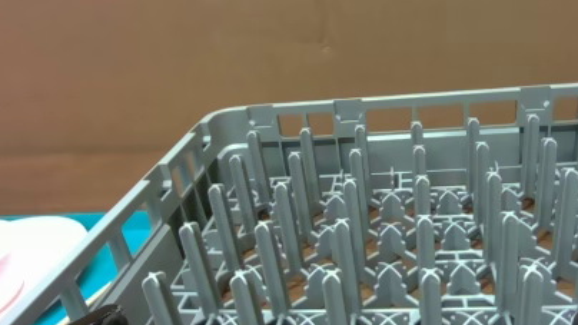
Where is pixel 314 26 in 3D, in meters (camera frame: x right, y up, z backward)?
(0.032, 0.167, -0.571)

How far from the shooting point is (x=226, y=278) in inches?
15.33

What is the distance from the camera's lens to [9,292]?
0.39 m

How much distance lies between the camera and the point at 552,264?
33.8cm

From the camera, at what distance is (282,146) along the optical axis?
500 millimetres

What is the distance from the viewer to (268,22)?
58.5 cm

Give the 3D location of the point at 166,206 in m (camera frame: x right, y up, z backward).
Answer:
(-0.098, -0.036, -0.394)

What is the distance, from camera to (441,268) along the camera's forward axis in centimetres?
35.0

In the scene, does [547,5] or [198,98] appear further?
[198,98]

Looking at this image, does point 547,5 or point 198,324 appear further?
point 547,5

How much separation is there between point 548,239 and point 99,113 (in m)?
0.61

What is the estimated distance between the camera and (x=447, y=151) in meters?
0.45

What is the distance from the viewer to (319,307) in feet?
1.12

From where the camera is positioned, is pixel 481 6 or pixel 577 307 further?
pixel 481 6

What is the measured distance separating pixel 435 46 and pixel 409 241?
0.27 m

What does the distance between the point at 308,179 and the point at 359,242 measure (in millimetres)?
125

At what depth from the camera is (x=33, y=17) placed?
0.67 metres

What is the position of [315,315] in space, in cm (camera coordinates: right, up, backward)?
(1.8, -10.1, -30.7)

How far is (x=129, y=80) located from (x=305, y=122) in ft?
1.01

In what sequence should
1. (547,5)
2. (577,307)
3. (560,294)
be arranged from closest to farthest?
(577,307) → (560,294) → (547,5)

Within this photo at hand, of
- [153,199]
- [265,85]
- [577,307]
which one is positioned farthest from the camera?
[265,85]

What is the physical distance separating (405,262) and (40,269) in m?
0.31

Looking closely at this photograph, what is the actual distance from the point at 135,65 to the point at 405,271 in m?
0.48
